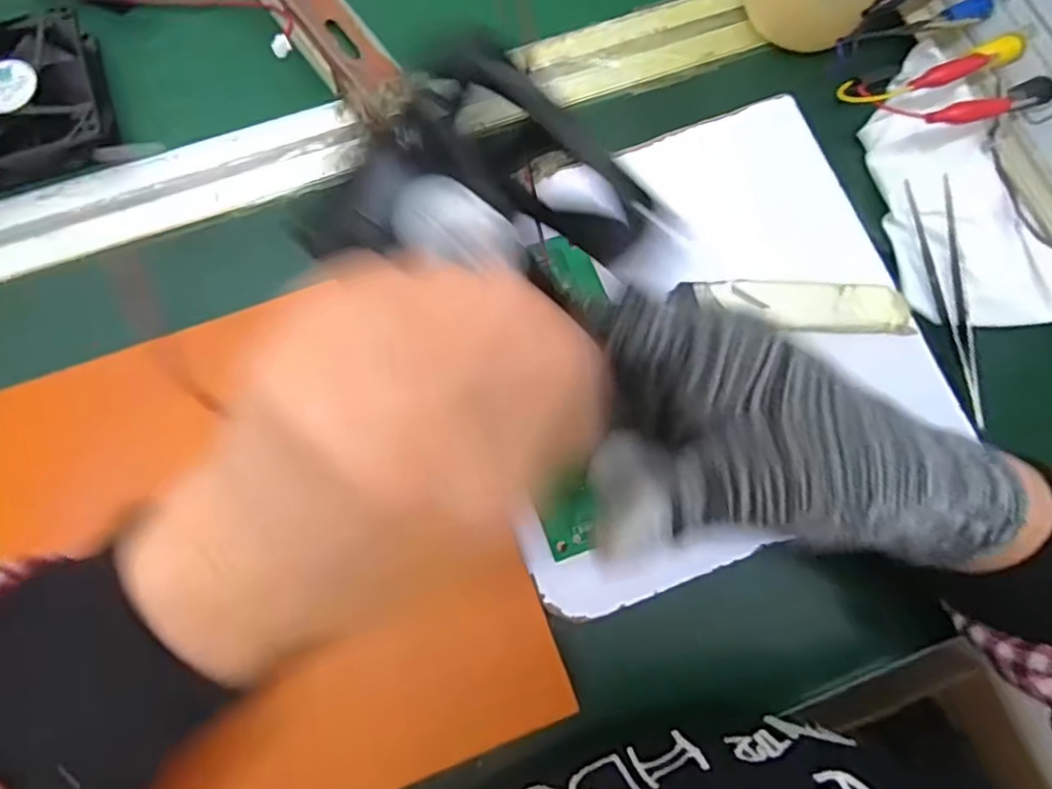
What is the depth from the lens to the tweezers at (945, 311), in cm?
29.9
